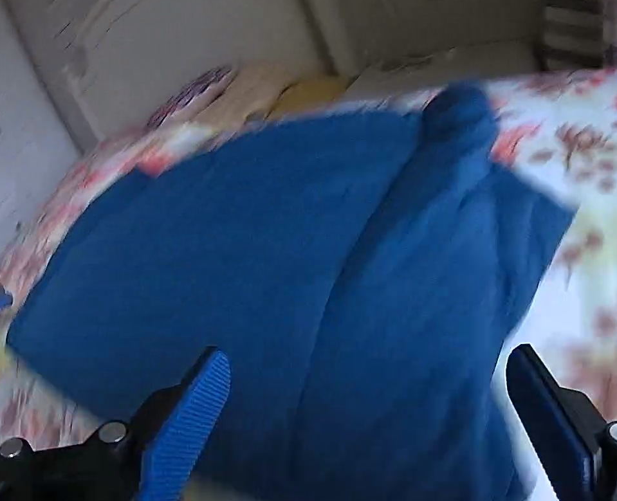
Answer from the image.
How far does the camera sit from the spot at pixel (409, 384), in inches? 6.3 inches
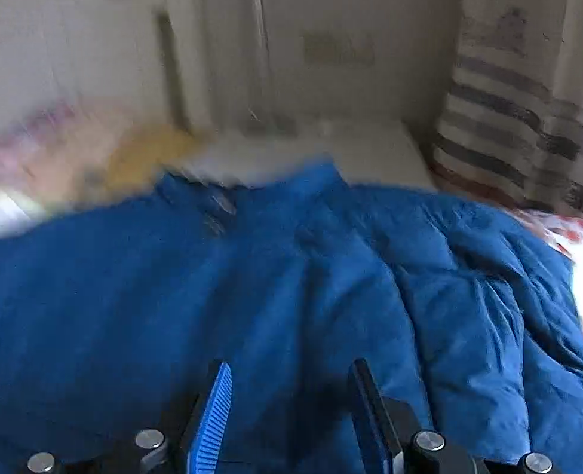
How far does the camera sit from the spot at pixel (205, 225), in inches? 11.7 inches
